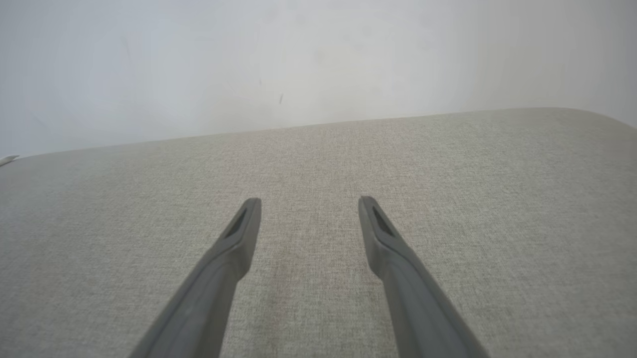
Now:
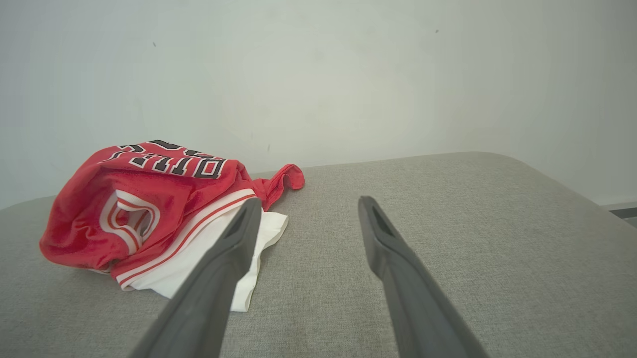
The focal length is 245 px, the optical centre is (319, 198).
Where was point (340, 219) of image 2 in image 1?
[391, 197]
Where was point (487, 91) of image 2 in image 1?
[573, 29]
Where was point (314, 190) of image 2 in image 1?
[345, 152]
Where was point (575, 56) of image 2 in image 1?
out of view
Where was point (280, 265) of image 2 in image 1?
[298, 272]
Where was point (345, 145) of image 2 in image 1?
[377, 98]
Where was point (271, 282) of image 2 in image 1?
[283, 305]
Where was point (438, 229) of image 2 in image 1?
[557, 220]
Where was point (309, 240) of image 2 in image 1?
[344, 230]
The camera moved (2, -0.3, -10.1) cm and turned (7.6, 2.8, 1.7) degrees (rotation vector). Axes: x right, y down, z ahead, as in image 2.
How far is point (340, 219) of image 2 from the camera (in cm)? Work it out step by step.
Same point in image 1: (391, 197)
Lens distortion: small
With the camera's turn undone = (391, 197) rotated by (-7.6, -2.8, -1.7) degrees = (379, 228)
Shift in x = 379 - 340 = 39 px
Pixels from centre = 379 - 319 = 60 px
Depth = (focal length × move right - pixels from centre × move ahead) / shift = (245 × 2 - 60 × (-10.1)) / 39 = (490 - (-606)) / 39 = 1096 / 39 = 28.1 cm
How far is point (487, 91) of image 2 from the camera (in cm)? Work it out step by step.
Same point in image 1: (573, 29)
Lens distortion: too large to triangulate
Estimated depth ≈ 52.3 cm
